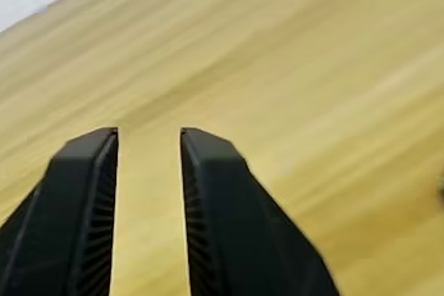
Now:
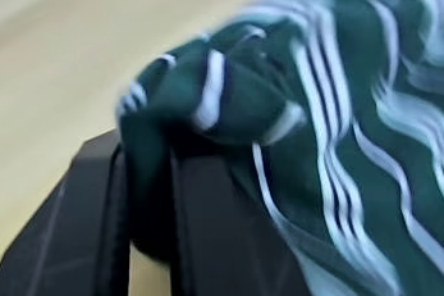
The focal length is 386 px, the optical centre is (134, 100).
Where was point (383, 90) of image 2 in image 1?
out of view
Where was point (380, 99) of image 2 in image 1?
out of view
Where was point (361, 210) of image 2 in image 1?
out of view
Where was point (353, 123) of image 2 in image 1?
out of view
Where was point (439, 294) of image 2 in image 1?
out of view
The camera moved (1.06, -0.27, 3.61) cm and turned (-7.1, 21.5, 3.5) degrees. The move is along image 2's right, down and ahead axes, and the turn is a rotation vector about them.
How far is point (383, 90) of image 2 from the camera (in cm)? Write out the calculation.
Match in image 1: out of view, so can't triangulate
Estimated depth ≈ 16.6 cm
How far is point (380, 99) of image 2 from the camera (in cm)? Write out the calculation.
Match in image 1: out of view, so can't triangulate
Estimated depth ≈ 16.4 cm
